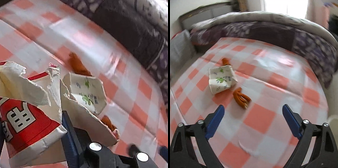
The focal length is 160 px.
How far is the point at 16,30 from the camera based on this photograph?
354 millimetres

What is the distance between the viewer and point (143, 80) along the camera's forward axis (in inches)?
18.97

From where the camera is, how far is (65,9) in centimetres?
50.9

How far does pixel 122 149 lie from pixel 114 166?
0.271m

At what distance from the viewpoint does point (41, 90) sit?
9.7cm

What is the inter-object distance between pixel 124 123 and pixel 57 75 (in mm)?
274

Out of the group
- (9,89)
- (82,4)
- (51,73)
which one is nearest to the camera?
(9,89)

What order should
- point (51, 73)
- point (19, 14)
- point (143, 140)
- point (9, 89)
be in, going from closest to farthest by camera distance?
point (9, 89)
point (51, 73)
point (143, 140)
point (19, 14)

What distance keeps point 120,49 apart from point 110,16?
12.2 centimetres

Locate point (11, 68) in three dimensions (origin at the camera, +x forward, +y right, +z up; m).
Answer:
(0.098, -0.047, 0.010)

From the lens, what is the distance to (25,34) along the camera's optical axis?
1.179ft

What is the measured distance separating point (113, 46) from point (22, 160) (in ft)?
1.530

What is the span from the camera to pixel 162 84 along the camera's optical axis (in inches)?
22.09

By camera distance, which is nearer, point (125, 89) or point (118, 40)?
point (125, 89)

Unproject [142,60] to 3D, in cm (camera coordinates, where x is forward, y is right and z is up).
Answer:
(55.3, 21.7, 8.0)

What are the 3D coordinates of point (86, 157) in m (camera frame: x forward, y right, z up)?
(0.076, 0.003, -0.037)

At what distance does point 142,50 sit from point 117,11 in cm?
15.5

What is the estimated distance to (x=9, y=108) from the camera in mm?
90

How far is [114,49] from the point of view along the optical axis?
0.494 m

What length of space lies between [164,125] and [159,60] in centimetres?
22.9

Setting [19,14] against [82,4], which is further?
[82,4]

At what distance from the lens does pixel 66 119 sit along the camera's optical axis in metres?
0.103

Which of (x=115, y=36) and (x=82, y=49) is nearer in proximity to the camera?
(x=82, y=49)
